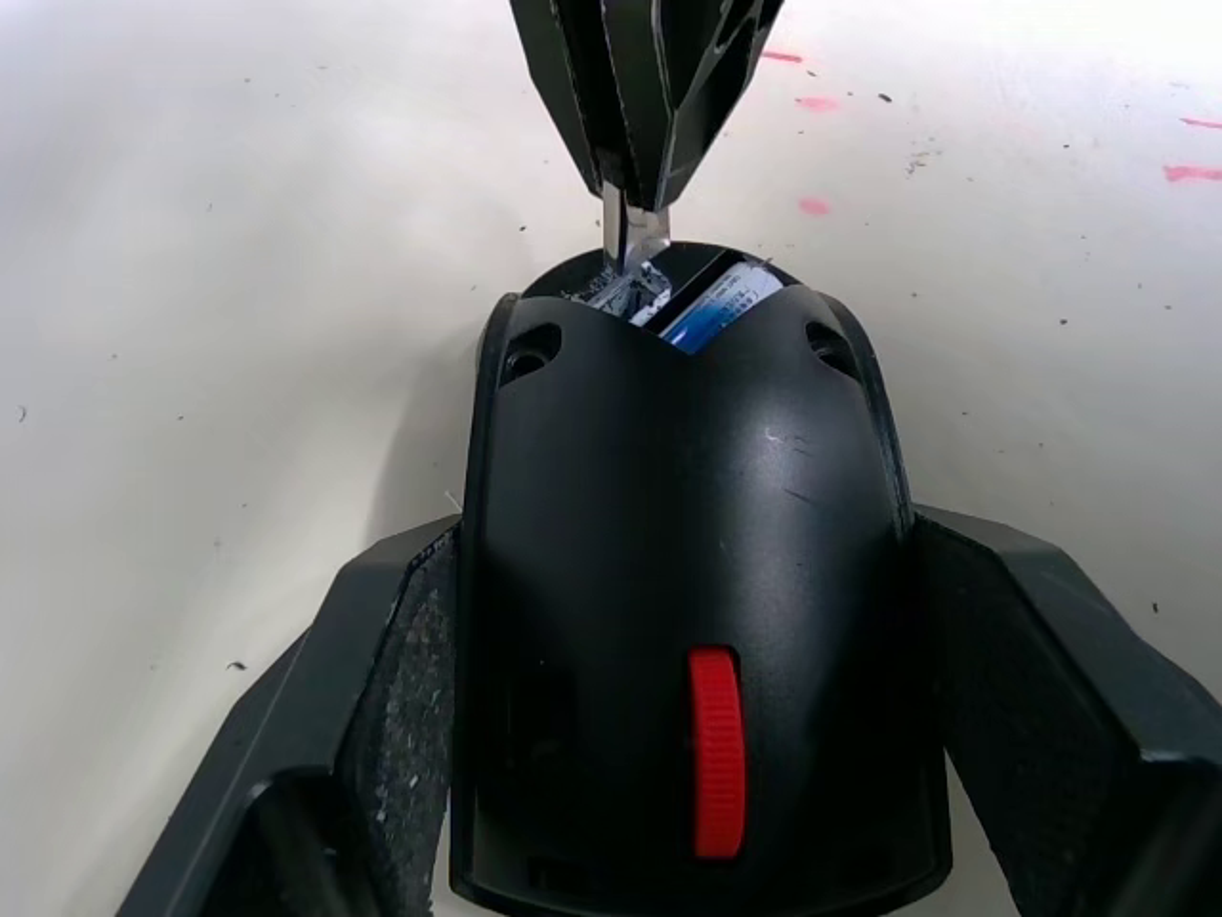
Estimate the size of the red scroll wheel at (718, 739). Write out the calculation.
True size ≈ 2.0 cm
Edge pixels: (717, 648), (721, 858)
Apparent size = √((721 - 717)² + (858 - 648)²) = 210 px
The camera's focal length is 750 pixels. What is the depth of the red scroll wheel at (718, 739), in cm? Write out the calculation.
Distance = focal length × true size / apparent size = 750 × 2.0 / 210 = 7.1 cm
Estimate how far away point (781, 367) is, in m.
0.100
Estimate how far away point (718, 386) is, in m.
0.101
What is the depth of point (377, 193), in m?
0.155
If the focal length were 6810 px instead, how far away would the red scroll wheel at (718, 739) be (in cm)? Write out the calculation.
Distance = focal length × true size / apparent size = 6810 × 2.0 / 210 = 64.9 cm
